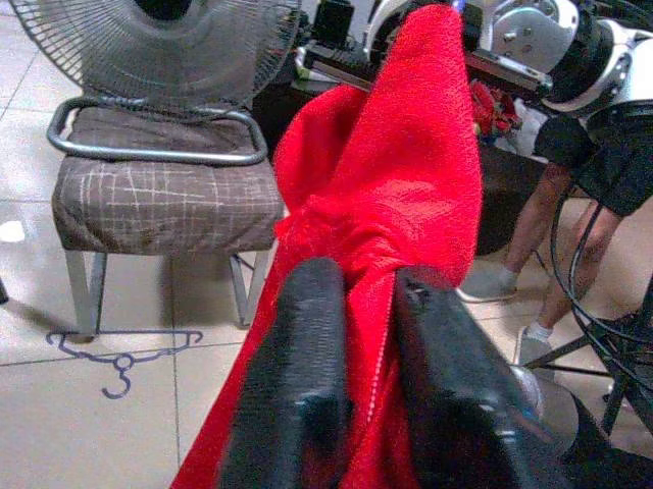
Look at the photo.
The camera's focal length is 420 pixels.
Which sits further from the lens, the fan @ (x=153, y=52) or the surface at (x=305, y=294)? The fan @ (x=153, y=52).
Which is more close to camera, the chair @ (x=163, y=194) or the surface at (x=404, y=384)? The surface at (x=404, y=384).
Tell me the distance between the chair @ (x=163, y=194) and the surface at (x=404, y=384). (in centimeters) Approx. 80.2 centimeters.
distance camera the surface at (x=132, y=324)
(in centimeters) Approx. 102.4 centimeters.
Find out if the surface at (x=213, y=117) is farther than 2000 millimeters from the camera No.
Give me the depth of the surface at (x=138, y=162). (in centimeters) Approx. 82.8 centimeters.
